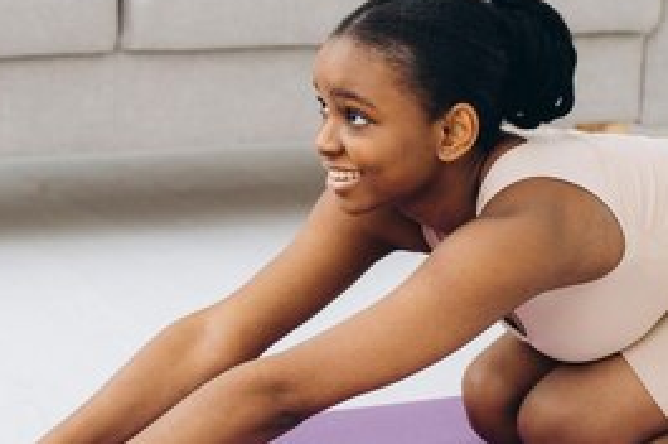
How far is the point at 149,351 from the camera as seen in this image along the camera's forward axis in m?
2.16

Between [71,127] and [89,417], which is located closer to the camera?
[89,417]

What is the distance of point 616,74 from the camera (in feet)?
12.4

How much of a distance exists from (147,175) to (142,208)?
1.00 ft

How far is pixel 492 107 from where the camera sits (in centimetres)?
210

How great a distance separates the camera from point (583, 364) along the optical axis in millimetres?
2289

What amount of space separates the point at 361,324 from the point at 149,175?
82.0 inches

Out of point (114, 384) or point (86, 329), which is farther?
point (86, 329)

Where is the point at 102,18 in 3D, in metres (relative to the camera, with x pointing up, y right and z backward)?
(0.31, -0.35, -3.41)

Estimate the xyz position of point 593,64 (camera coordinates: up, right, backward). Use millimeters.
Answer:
(266, 439, -3769)

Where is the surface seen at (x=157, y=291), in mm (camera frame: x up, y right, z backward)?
(-97, -249, -3164)

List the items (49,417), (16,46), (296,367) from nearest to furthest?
(296,367), (49,417), (16,46)

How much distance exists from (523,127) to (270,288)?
0.97 ft

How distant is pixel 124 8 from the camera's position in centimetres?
345

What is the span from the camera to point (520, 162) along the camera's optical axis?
7.00ft

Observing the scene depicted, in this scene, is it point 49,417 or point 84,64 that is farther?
point 84,64

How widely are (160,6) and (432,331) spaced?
5.07 ft

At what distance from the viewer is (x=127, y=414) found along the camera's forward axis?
212 centimetres

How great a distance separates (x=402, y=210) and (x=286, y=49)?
4.63ft

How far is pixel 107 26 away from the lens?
135 inches

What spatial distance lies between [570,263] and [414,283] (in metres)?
0.17

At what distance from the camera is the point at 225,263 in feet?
11.0

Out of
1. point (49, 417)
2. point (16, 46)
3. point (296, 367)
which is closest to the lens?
point (296, 367)
